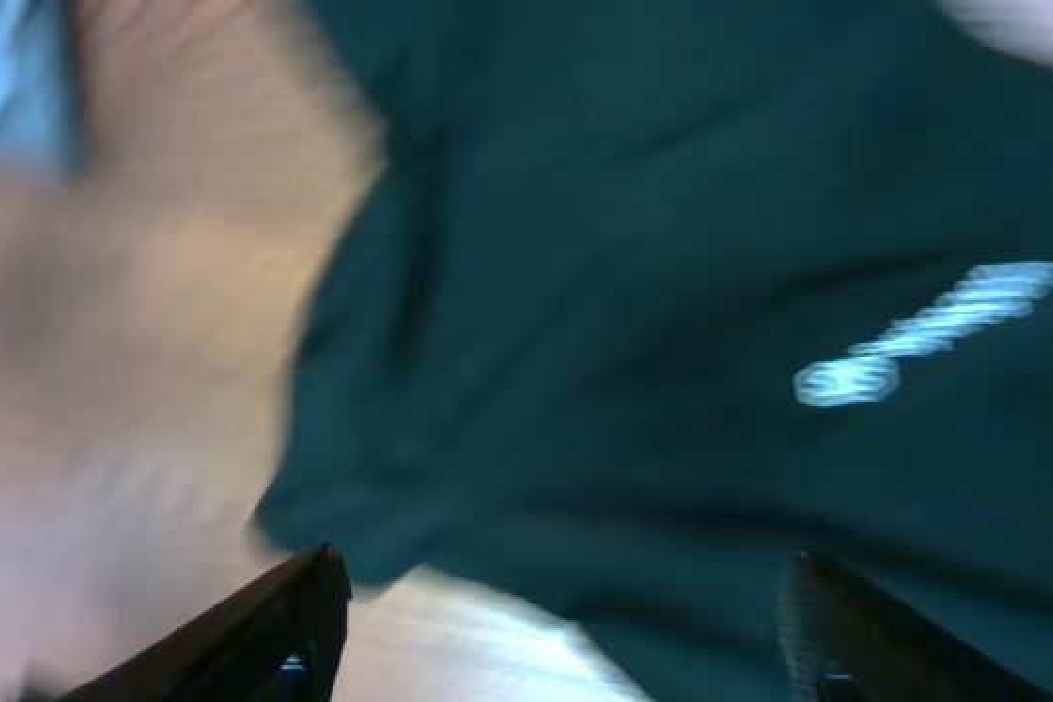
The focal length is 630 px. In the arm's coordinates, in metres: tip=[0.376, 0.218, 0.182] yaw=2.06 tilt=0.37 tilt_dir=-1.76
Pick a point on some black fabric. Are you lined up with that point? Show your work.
Black fabric: pixel (704, 182)
Spot straight below the gripper: (690, 346)
Gap right in the picture ~ 0.003 m
Gap up in the picture ~ 0.069 m
Picture right, in the arm's axes = (cos(yaw), sin(yaw)) = (cos(2.06), sin(2.06)) = (-0.470, 0.883)
Picture up, in the arm's axes = (-sin(yaw), cos(yaw)) = (-0.883, -0.470)
Move = gap right * picture right + gap up * picture up = 0.003 * (-0.470, 0.883) + 0.069 * (-0.883, -0.470) = (-0.062, -0.030) m
Goal = tip + move = (0.376, 0.218) + (-0.062, -0.030) = (0.314, 0.188) m
Length of the move = sqrt((-0.062)**2 + (-0.030)**2) = 0.069 m
Lined up (within 0.02 m)? 0.069 >= 0.02, so no
